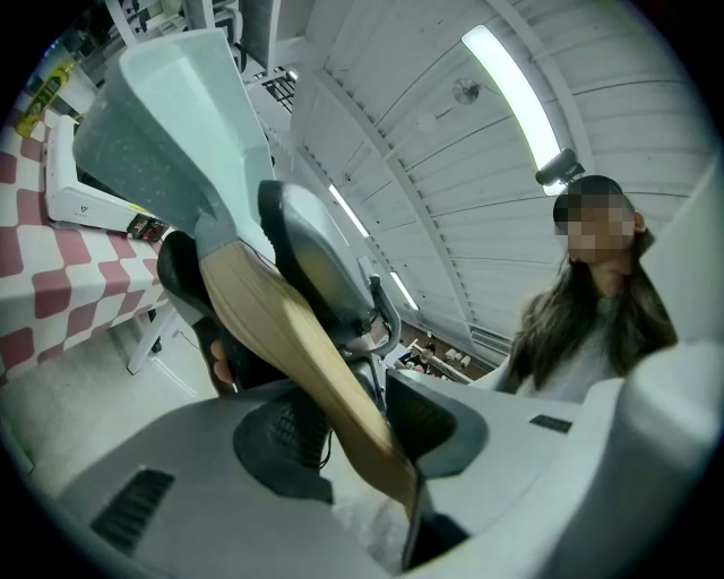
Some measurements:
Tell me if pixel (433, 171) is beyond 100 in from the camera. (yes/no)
No.
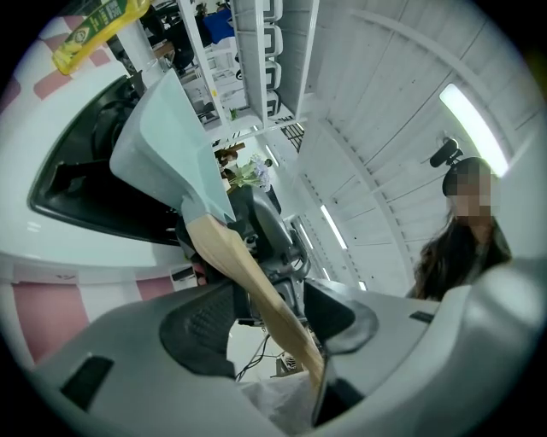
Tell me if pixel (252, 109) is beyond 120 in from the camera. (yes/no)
No.
